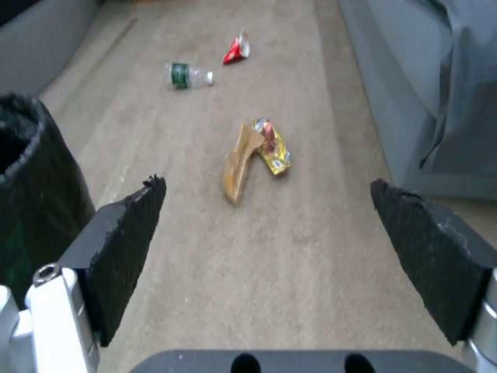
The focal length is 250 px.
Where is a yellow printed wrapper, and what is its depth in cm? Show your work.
Position in the image: (273, 151)
Opposite edges: (259, 153), (281, 138)
Size in pixels = sqrt((281 - 259)**2 + (153 - 138)**2) = 27 px
Real size ~ 7.5 cm
Depth = focal length * real size / size in pixels = 250 * 7.5 / 27 = 69.4 cm
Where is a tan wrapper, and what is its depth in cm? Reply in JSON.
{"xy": [251, 140], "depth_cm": 67.5}
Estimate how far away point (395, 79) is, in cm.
58.5
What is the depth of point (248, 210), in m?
0.600
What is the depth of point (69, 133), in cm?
82.6
